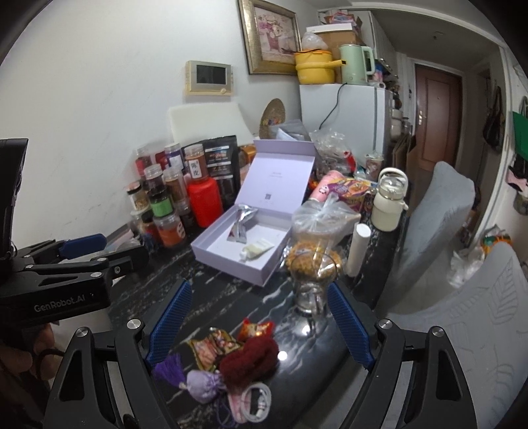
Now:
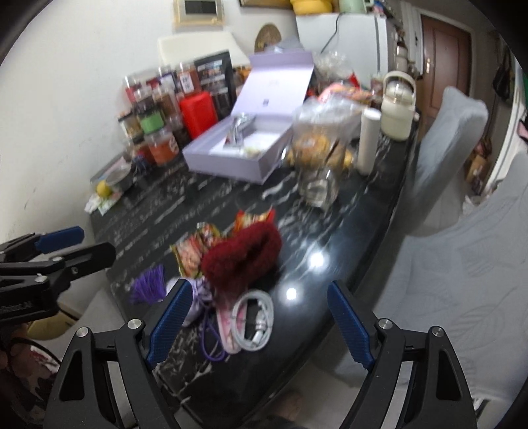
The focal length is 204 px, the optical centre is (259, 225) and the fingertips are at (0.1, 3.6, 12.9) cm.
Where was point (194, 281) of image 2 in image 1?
[212, 375]
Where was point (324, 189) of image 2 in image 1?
[314, 300]
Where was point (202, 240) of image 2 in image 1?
[215, 342]
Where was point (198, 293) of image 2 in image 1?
[215, 384]
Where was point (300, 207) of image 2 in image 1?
[294, 314]
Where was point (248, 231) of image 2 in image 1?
[255, 347]
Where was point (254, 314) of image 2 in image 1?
[256, 397]
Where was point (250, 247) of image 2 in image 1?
[256, 359]
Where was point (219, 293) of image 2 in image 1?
[231, 384]
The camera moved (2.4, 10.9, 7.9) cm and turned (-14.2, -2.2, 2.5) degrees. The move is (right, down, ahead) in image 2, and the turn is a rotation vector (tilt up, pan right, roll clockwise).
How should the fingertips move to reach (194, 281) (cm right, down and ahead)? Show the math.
Match in image 1: (212, 375)
Lens distortion: too large to triangulate
Estimated depth ~ 24.2 cm
Right of the camera ~ -8.2 cm
Down from the camera ~ 7.2 cm
From the fingertips = (right, down, depth) - fingertips = (-8.2, 7.2, 24.2) - (0.1, 3.6, 12.9) = (-8.3, 3.6, 11.3) cm
Would closing now pinch that exact spot? no
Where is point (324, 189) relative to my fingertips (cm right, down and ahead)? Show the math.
Match in image 1: (314, 300)
Lens distortion: too large to triangulate
Estimated depth ~ 30.1 cm
Right of the camera ~ 10.0 cm
Down from the camera ~ -5.5 cm
From the fingertips = (right, down, depth) - fingertips = (10.0, -5.5, 30.1) - (0.1, 3.6, 12.9) = (9.9, -9.1, 17.2) cm
Would closing now pinch that exact spot? no
